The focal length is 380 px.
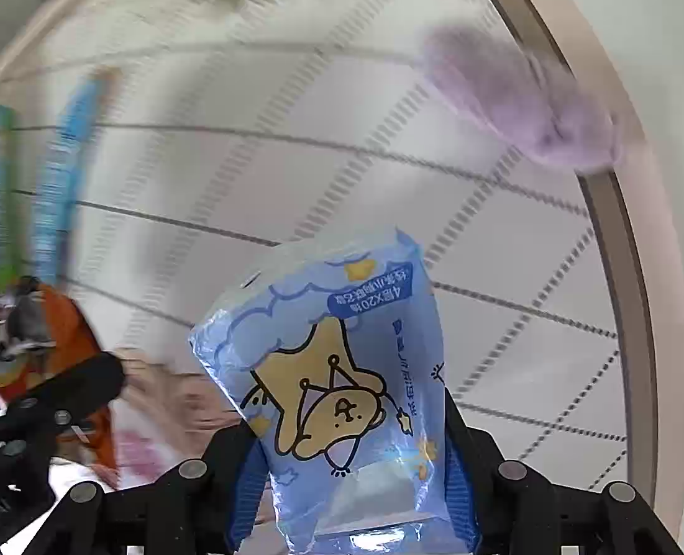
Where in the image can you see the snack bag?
(44, 336)

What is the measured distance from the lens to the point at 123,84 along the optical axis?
0.759 feet

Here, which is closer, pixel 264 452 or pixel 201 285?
pixel 264 452

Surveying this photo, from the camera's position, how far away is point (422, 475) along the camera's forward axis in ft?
0.29

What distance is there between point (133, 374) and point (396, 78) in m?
0.26

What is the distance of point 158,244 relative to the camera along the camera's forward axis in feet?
0.76

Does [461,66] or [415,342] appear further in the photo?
[461,66]

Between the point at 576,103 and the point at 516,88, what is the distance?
0.04 metres

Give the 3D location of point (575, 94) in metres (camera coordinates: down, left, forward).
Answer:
(-0.111, -0.137, 0.177)

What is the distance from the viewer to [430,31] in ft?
0.63

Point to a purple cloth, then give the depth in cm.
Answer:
(516, 107), 18.5 cm

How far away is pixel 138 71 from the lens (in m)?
0.23

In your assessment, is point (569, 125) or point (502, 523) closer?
point (502, 523)

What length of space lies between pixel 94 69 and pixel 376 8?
232mm

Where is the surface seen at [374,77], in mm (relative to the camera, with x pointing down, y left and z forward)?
(-116, -18, 199)

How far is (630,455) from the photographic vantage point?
0.598 ft

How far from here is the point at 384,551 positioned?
93 millimetres

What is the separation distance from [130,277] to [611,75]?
1.133 feet

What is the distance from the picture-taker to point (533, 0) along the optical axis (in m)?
0.17
